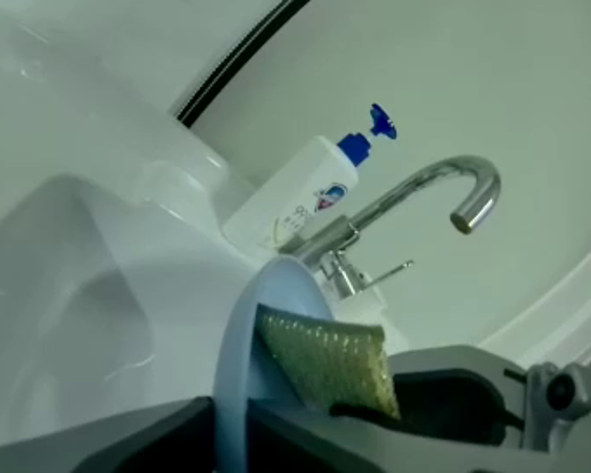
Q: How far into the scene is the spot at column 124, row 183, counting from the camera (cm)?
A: Its depth is about 20.9 cm.
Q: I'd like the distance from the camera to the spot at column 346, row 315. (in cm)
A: Close to 41.8 cm.
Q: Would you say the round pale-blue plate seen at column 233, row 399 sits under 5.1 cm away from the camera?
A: No
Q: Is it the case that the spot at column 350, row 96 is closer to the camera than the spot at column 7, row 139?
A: No
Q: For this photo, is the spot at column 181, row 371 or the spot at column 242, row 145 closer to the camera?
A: The spot at column 181, row 371 sits closer.
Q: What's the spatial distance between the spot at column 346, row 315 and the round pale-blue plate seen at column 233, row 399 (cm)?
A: 35.4 cm
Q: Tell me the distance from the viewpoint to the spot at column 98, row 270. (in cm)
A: About 20.4 cm from the camera.
